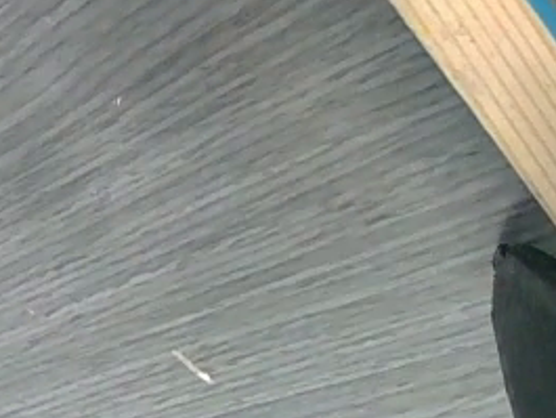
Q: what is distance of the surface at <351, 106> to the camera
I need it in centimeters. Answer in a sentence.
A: Relative to the camera, the surface at <351, 106> sits at a depth of 15.0 centimeters.
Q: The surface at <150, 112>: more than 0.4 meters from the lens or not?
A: No
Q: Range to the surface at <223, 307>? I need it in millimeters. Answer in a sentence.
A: In this image, the depth of the surface at <223, 307> is roughly 185 millimeters.
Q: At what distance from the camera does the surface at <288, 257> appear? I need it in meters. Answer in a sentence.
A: The surface at <288, 257> lies at roughly 0.172 meters from the camera.
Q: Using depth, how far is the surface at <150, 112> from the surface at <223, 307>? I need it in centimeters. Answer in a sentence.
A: The direct distance between the surface at <150, 112> and the surface at <223, 307> works out to 4.4 centimeters.
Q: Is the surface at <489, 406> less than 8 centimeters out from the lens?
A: No
